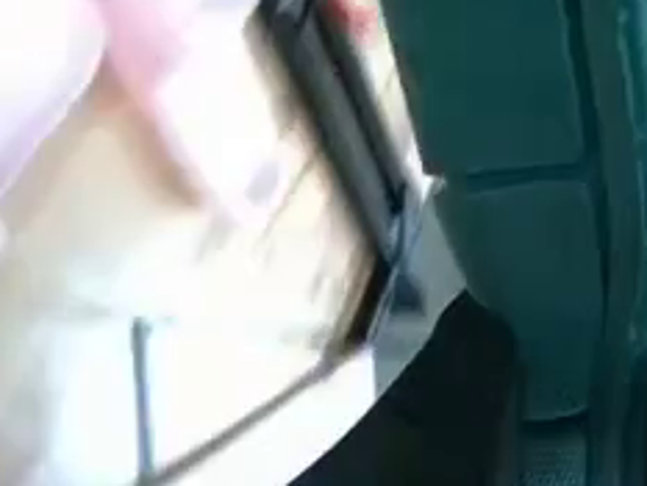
What's the depth to point <306, 143> in centimetres? Use a full sentence. Point <306, 143> appears at a camera distance of 70.1 cm.
Which one's nearer, point <68, 154> or the sole at <512, 34>? Use a full sentence. Comparing point <68, 154> with the sole at <512, 34>, the nearer to the camera is the sole at <512, 34>.
Point <45, 454> — depth in centimetres? Use a full sentence. Point <45, 454> lies at roughly 49.8 cm from the camera.
Camera-to-point <376, 473> range in centimetres? Use a full sentence. Seen from the camera, point <376, 473> lies at a depth of 6.5 cm.
Quick one: depth of point <503, 165> in centimetres? Use a full sentence. Point <503, 165> sits 8.6 cm from the camera.
Depth check: which is nearer the camera, point <595, 173> or point <159, 256>? Use a full sentence. Comparing how far point <595, 173> and point <159, 256> are from the camera, the nearer is point <595, 173>.
